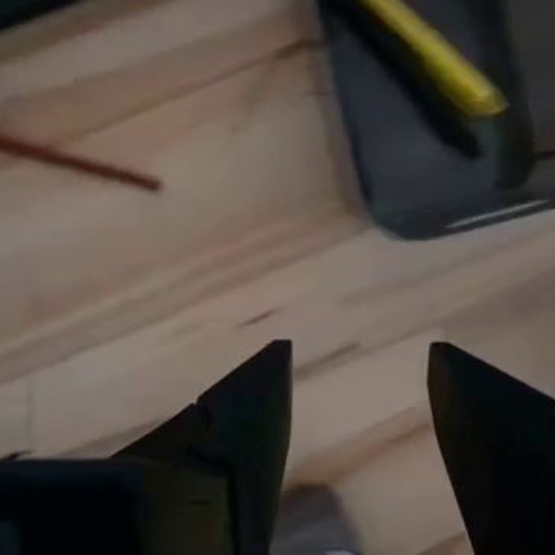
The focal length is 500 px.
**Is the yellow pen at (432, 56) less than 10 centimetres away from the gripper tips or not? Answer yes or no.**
no

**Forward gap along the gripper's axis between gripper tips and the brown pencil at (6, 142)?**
Around 18.9 centimetres to go.

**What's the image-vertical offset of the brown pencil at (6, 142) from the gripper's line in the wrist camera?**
Looks like 3.4 centimetres up.

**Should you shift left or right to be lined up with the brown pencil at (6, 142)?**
Going by the photo, left.

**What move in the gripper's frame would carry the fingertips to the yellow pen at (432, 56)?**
It's 5.3 centimetres right, 8.0 centimetres up and 21.5 centimetres forward.

